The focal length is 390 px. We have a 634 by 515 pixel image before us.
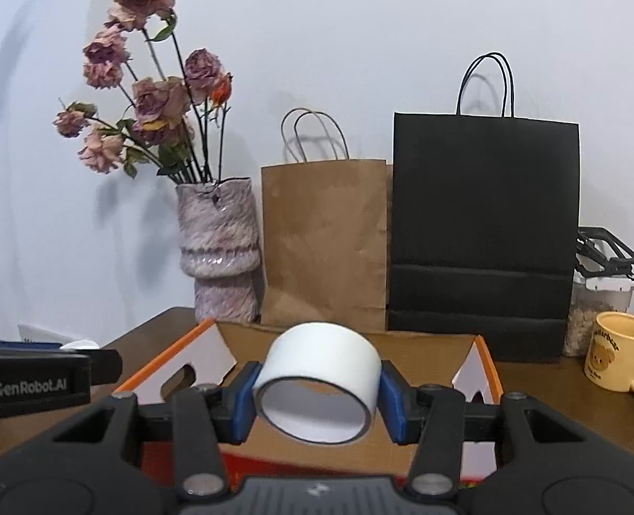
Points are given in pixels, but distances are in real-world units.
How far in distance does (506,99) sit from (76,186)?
0.919 m

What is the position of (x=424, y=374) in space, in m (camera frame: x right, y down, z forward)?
(0.126, 0.136, 0.429)

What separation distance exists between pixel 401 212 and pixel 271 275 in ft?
0.820

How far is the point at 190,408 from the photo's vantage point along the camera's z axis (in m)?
0.085

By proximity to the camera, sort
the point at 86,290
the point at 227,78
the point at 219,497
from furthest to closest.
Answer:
the point at 86,290
the point at 227,78
the point at 219,497

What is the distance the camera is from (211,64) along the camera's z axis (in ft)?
1.449

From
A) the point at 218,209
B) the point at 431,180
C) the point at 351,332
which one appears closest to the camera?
the point at 351,332

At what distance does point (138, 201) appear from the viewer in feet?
2.462

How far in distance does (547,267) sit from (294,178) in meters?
0.388

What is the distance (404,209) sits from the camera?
492 mm

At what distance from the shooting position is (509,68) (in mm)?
486

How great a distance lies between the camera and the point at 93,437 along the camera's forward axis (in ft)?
0.238

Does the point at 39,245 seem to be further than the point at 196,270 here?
Yes

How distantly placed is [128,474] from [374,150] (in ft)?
1.938

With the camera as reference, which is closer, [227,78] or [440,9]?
[227,78]

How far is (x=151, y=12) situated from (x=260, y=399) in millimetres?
438

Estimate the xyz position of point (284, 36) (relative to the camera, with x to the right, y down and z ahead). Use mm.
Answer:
(-55, -379, 591)

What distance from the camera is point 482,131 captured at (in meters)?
0.444

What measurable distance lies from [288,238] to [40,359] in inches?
20.30

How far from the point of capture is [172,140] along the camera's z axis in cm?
49.9

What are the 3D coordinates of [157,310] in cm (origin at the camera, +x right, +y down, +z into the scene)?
(-34.7, 11.3, 79.5)

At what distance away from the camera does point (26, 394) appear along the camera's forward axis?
0.086 meters

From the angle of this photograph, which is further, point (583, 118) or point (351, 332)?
point (583, 118)
